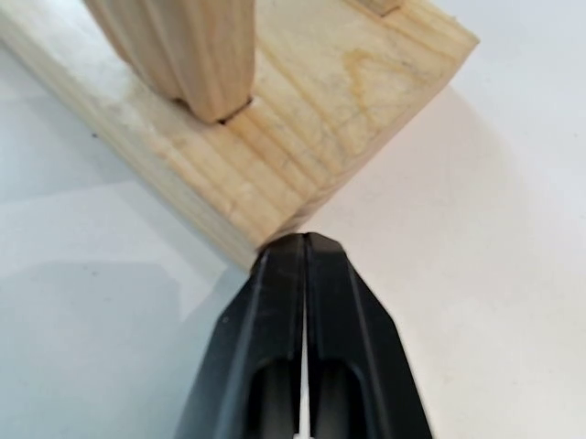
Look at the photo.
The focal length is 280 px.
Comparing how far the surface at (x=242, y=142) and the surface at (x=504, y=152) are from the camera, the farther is the surface at (x=504, y=152).
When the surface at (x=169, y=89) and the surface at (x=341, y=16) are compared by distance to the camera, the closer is the surface at (x=169, y=89).
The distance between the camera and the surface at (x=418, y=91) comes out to 0.101 m.
